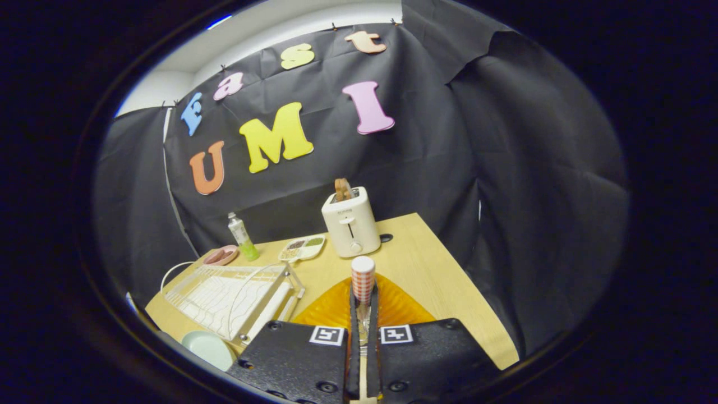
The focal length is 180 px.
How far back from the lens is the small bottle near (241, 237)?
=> Relative to the camera, the small bottle near (241, 237) sits at a depth of 54 cm.
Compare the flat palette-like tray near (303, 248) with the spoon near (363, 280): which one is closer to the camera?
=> Of the flat palette-like tray near (303, 248) and the spoon near (363, 280), the lower depth value goes to the spoon.
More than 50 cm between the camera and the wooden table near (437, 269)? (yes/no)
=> no
